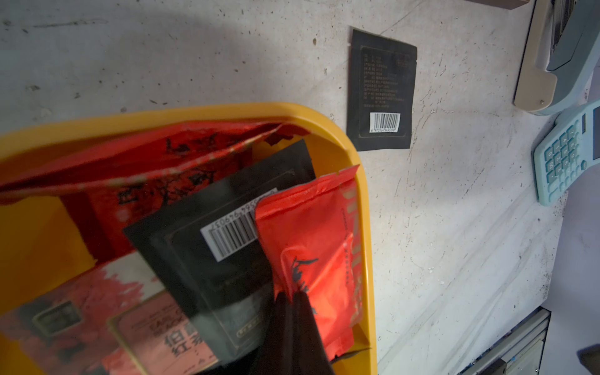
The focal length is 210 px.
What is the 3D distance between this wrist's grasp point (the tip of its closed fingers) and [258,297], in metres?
0.018

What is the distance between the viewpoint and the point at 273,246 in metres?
0.086

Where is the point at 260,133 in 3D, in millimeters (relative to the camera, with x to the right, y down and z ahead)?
(-13, -18, 79)

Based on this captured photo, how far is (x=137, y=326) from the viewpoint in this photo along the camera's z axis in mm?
83

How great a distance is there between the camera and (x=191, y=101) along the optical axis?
0.131 m

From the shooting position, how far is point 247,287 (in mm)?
97

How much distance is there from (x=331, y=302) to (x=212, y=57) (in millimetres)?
147

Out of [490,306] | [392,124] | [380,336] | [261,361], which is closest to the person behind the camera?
[261,361]

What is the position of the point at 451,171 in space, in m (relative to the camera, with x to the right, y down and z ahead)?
(0.187, -0.015, 0.251)

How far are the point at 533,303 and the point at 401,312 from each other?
16.96 inches

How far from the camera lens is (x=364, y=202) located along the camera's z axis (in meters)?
0.115

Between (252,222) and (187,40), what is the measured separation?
0.364 ft

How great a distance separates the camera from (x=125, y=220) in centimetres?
10.6

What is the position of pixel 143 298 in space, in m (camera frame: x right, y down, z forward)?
(-0.059, 0.042, 0.082)

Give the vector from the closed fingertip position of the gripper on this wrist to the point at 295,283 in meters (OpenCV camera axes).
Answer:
(0.000, -0.012, -0.007)

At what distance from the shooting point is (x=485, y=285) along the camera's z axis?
339mm

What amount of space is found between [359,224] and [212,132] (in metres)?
0.086

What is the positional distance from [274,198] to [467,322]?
42.4 cm

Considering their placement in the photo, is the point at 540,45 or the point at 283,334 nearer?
the point at 283,334

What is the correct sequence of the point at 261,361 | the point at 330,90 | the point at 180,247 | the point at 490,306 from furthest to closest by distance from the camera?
the point at 490,306 > the point at 330,90 > the point at 180,247 > the point at 261,361

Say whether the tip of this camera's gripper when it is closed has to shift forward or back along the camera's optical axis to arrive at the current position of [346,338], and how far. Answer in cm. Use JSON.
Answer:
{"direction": "forward", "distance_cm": 2.6}

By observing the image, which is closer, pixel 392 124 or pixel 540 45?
pixel 392 124

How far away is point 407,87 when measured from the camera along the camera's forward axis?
19.7cm

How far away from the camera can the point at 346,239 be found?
97mm

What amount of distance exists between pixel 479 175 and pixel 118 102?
381mm

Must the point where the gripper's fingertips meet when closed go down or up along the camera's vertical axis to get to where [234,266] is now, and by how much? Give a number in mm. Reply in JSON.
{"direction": "up", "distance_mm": 17}
